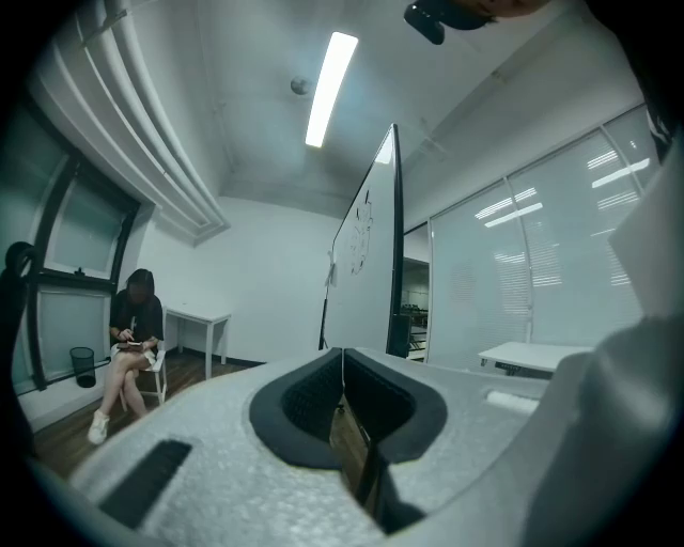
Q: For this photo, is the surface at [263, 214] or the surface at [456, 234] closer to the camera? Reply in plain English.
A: The surface at [456, 234] is closer.
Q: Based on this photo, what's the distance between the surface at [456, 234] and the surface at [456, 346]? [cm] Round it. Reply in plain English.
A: Looks like 125 cm.
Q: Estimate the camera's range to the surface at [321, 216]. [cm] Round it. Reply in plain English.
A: About 265 cm from the camera.
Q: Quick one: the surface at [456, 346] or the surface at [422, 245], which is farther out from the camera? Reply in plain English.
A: Farther: the surface at [422, 245]
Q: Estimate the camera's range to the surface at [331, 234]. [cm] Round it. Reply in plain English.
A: Roughly 265 cm.
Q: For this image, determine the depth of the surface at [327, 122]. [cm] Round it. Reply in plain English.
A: The depth is 131 cm.
